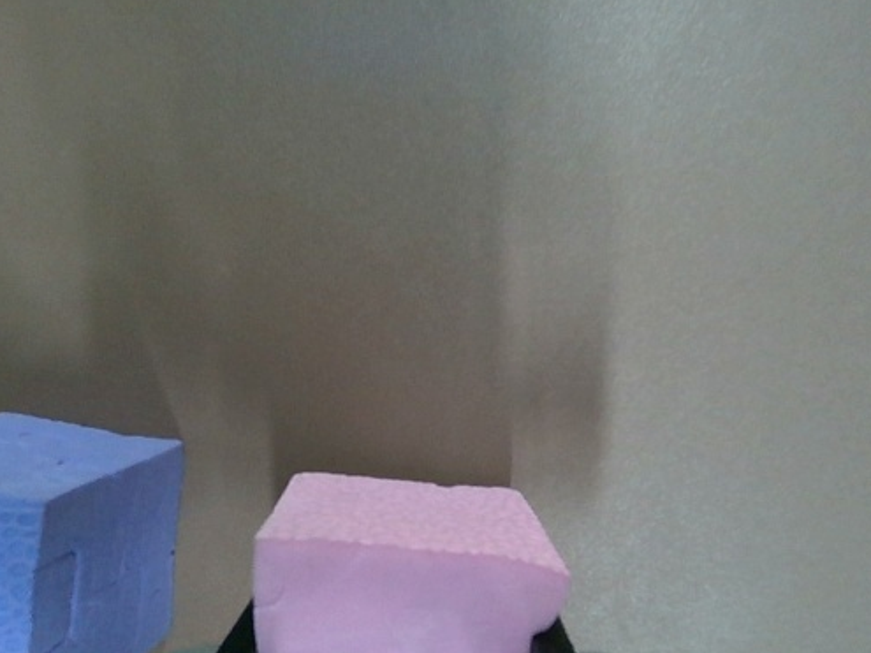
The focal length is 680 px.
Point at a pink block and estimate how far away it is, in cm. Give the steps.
Position in the image: (405, 594)
Endpoints: (258, 633), (528, 643)
Size in pixels = √((528 − 258)² + (643 − 633)²) = 270 px
Physical size ≈ 5.0 cm
Depth = focal length × physical size / size in pixels = 680 × 5.0 / 270 = 12.6 cm
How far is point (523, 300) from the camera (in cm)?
18.6
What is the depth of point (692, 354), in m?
0.18
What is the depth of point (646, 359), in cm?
18.5
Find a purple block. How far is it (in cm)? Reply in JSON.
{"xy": [30, 527], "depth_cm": 13.8}
